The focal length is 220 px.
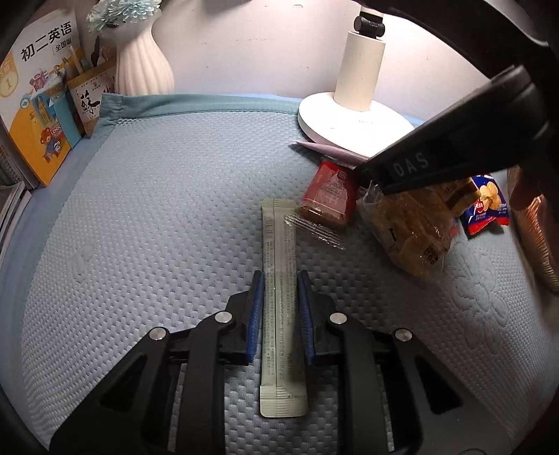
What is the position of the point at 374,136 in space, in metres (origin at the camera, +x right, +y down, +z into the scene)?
(0.101, -0.092, 0.198)

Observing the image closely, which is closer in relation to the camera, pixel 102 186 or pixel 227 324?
pixel 227 324

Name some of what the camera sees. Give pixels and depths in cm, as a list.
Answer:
- quilted blue mat [140, 210]: 15.0 cm
- grey-green sachet [281, 280]: 12.4 cm

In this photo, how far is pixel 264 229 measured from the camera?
0.473 ft

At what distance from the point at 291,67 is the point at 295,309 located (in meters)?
0.315

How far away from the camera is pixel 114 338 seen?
0.311 ft

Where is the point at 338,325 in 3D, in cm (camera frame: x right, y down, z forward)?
(2.2, 3.8, 7.2)

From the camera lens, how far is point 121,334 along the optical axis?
3.84 inches

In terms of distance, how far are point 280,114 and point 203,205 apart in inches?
6.02

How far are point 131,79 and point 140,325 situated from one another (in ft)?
0.925

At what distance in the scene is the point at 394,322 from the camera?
112mm

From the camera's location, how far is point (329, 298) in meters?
0.094

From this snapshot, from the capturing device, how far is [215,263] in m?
0.131

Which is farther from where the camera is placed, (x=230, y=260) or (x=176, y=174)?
(x=176, y=174)

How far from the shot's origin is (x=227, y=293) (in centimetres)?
12.1

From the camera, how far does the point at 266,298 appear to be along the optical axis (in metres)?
0.118

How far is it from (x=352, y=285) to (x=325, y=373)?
57 millimetres
